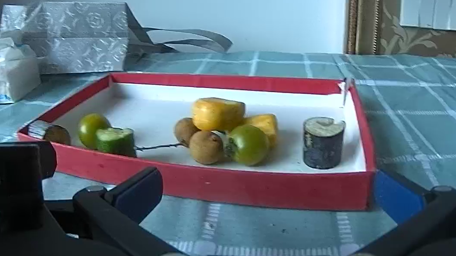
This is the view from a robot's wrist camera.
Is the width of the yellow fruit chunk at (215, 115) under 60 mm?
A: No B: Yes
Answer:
B
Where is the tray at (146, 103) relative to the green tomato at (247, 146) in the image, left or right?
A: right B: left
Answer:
B
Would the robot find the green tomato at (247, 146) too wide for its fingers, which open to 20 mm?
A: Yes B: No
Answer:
A
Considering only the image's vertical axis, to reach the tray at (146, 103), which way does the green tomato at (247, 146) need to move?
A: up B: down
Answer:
A
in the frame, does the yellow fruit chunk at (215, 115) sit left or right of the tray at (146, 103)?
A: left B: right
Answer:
B
